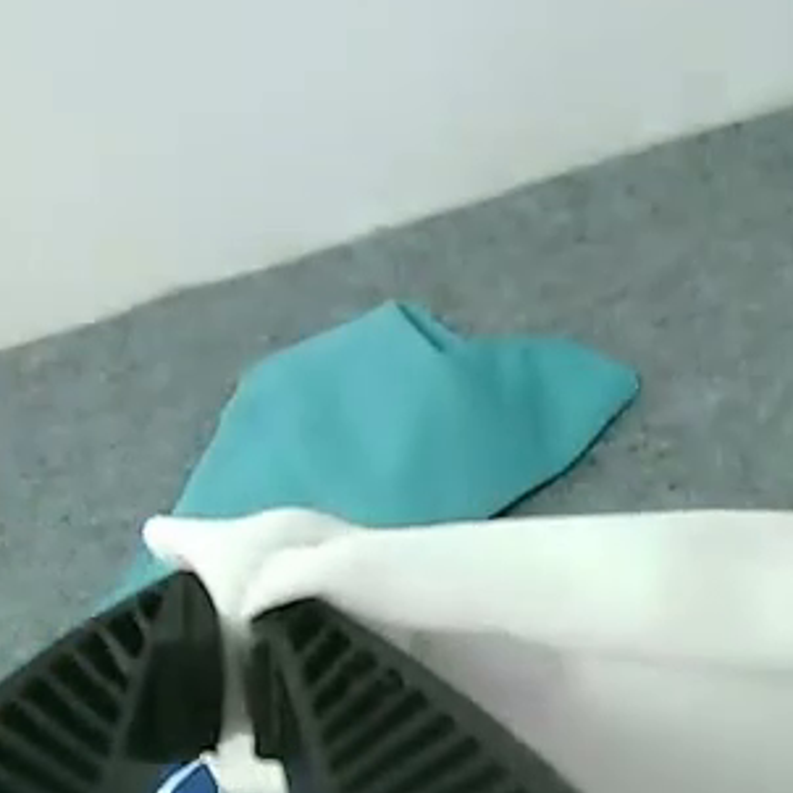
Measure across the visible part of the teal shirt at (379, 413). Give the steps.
Actual span ≈ 15.2 cm
Endpoints: (223, 407), (611, 423)
Apparent span = √((611 − 223)² + (423 − 407)²) = 388 px
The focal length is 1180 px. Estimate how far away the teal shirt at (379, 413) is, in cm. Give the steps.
Distance from the camera = focal length × actual span ÷ apparent span = 1180 × 15.2 ÷ 388 = 46.2 cm
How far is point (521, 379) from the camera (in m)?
0.454
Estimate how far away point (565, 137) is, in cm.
56.3
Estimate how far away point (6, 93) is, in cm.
51.9
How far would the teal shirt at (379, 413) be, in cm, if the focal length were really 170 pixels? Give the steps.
Distance from the camera = focal length × actual span ÷ apparent span = 170 × 15.2 ÷ 388 = 6.7 cm
